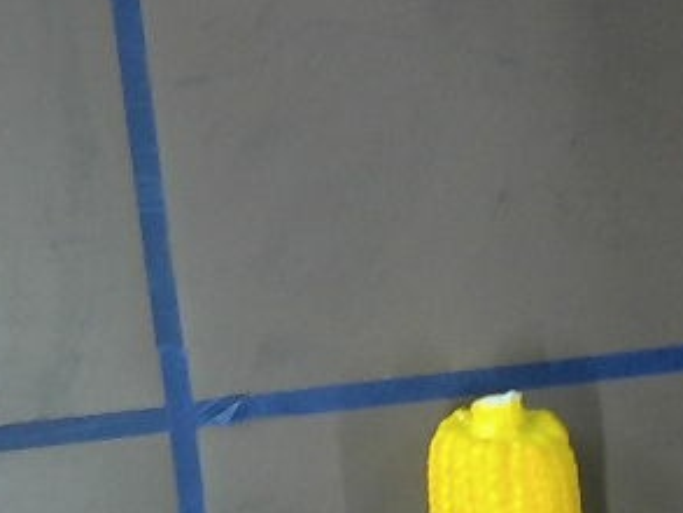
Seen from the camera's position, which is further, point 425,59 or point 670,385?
point 670,385

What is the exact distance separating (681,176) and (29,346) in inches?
9.45

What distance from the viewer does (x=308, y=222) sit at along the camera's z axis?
0.383 m

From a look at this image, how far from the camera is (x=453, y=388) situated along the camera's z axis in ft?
1.305

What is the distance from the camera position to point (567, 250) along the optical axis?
15.44 inches

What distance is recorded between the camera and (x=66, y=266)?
1.244 ft

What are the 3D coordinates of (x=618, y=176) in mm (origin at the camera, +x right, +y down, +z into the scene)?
(98, -28, 389)

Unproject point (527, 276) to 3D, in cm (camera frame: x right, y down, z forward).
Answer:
(6.6, 0.7, 39.3)

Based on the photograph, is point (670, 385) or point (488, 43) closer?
point (488, 43)

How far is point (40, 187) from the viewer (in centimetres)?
37.4

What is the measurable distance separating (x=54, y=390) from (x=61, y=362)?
0.011 m

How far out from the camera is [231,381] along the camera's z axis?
0.391m

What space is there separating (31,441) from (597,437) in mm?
207

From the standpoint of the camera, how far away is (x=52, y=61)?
36.7 cm

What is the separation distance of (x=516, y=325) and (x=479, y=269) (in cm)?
2.5

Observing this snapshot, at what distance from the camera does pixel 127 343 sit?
386 millimetres

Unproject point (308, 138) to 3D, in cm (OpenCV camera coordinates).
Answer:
(-1.2, -4.1, 37.8)

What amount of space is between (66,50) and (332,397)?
155 millimetres

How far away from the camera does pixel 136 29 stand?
0.367 m

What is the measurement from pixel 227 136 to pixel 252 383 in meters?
0.090
